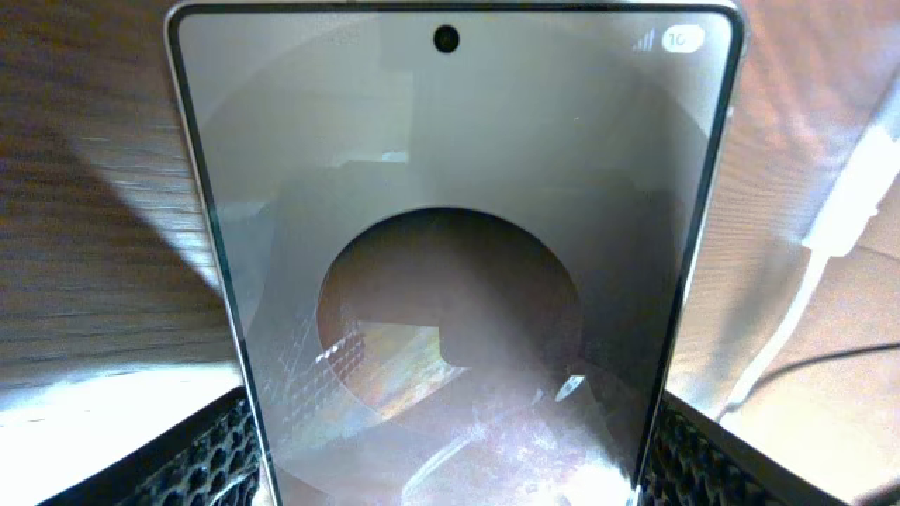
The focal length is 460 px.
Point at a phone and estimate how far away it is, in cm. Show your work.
Location: (454, 152)
Edges: (216, 254), (694, 253)
Apparent size = √((694 - 216)² + (254 - 253)²) = 478 px
Physical size ≈ 7.5 cm
Distance from the camera = focal length · physical size / apparent size = 460 · 7.5 / 478 = 7.2 cm
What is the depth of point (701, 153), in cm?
6.4
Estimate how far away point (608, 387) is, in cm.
8.2
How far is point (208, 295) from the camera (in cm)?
9.2
